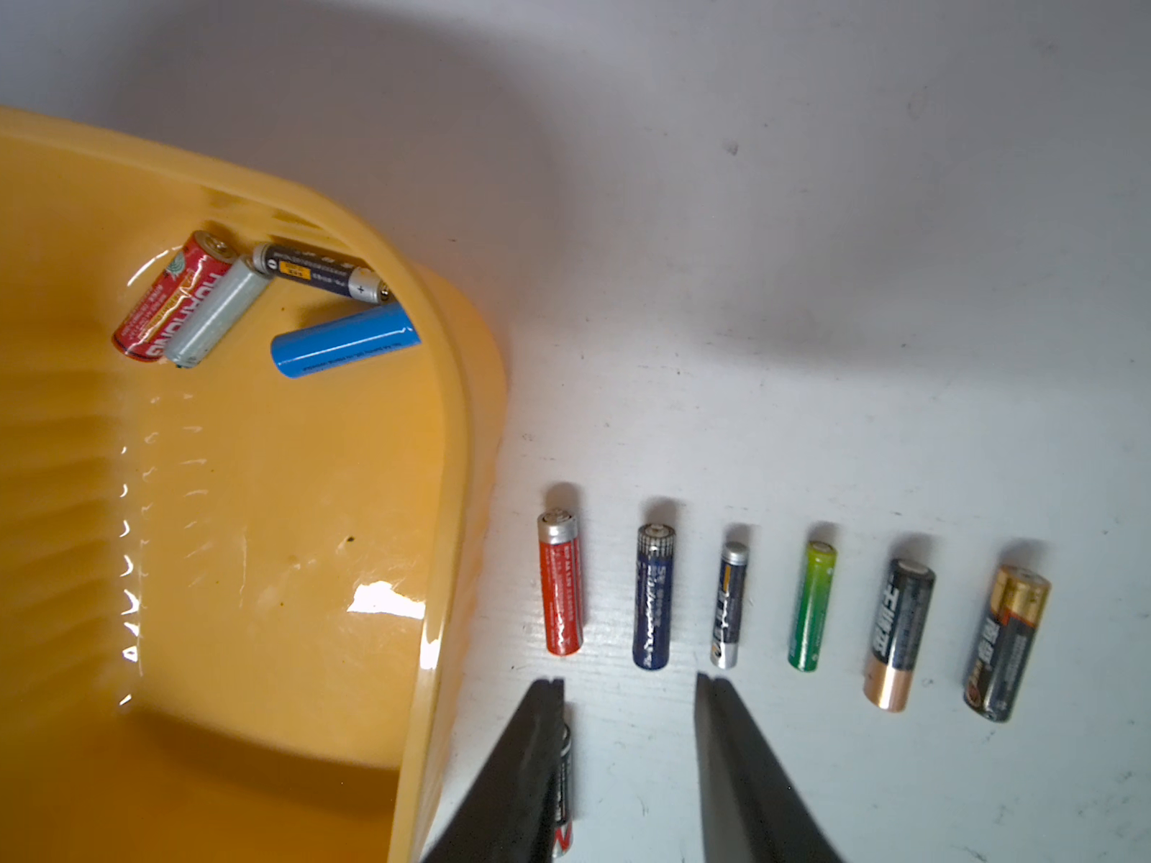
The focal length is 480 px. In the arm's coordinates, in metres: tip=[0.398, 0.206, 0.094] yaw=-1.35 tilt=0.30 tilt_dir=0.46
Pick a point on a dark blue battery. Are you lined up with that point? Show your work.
Dark blue battery: at (654, 534)
Where the gripper would land: (639, 552)
Gap right in the image ≈ 0.005 m
Gap up in the image ≈ 0.005 m
Image right, in the arm's axes = (cos(yaw), sin(yaw)) = (cos(-1.35), sin(-1.35)) = (0.219, -0.976)
Image up, in the arm's axes = (-sin(yaw), cos(yaw)) = (0.976, 0.219)
Move = gap right × image right + gap up × image up = 0.005 × (0.219, -0.976) + 0.005 × (0.976, 0.219) = (0.006, -0.004) m
Goal = tip + move = (0.398, 0.206) + (0.006, -0.004) = (0.404, 0.202) m
Length of the move = √(0.006² + (-0.004)²) = 0.007 m
Lined up (within 0.02 m)? 0.007 < 0.02, so yes
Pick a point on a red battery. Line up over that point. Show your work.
Red battery: at (203, 259)
Where the gripper would land: (639, 552)
Gap right in the image ≈ -0.139 m
Gap up in the image ≈ 0.089 m
Image right, in the arm's axes = (cos(yaw), sin(yaw)) = (cos(-1.35), sin(-1.35)) = (0.219, -0.976)
Image up, in the arm's axes = (-sin(yaw), cos(yaw)) = (0.976, 0.219)
Move = gap right × image right + gap up × image up = -0.139 × (0.219, -0.976) + 0.089 × (0.976, 0.219) = (0.056, 0.155) m
Goal = tip + move = (0.398, 0.206) + (0.056, 0.155) = (0.454, 0.361) m
Length of the move = √(0.056² + 0.155²) = 0.165 m
Already lined up (within 0.02 m)? 0.165 ≥ 0.02, so no
